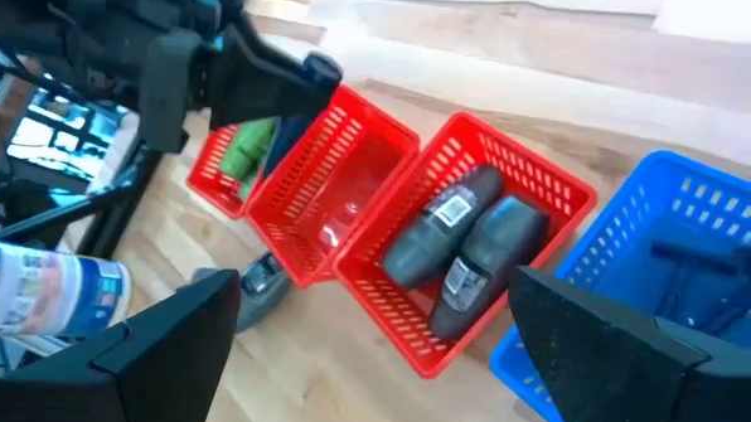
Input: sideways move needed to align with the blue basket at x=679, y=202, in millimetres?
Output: right by 183
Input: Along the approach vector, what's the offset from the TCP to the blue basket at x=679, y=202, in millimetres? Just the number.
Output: 129
